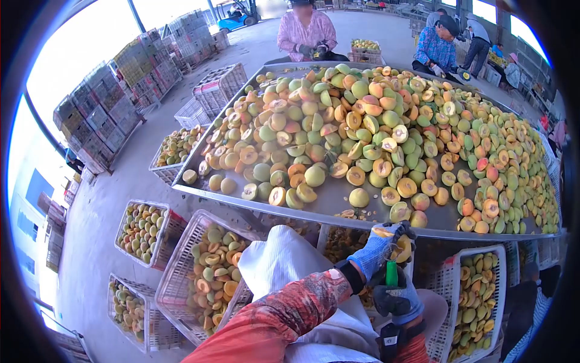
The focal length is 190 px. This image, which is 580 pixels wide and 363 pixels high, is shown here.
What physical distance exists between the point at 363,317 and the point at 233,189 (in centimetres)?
61.8

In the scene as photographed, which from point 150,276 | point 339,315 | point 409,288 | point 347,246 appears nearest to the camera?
point 409,288

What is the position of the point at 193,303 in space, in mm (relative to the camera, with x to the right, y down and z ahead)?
(-482, 573, 677)

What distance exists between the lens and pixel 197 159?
2.521 ft

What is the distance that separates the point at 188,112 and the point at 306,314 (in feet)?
6.49

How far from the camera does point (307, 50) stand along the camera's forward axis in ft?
3.69

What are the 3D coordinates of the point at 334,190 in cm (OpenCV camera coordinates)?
(13.8, 1.4, 60.2)

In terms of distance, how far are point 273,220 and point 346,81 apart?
30.35 inches

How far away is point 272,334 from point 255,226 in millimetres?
816

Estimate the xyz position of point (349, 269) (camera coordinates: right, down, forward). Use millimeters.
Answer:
(95, 139, 277)

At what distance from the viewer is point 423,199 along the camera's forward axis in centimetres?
46.1

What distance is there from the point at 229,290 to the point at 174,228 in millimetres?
490

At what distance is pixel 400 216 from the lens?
1.495 ft

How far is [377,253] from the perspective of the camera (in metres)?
0.28

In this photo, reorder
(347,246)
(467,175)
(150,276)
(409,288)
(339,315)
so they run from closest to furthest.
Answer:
(409,288), (339,315), (467,175), (347,246), (150,276)

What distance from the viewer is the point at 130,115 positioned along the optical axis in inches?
85.90

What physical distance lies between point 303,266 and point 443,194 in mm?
493

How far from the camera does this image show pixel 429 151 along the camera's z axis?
0.52 m

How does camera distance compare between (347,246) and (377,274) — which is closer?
(377,274)

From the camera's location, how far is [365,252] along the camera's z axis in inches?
11.31

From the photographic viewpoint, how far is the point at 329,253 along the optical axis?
28.73 inches

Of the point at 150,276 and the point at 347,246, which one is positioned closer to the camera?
the point at 347,246

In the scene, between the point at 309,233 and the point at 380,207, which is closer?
the point at 380,207
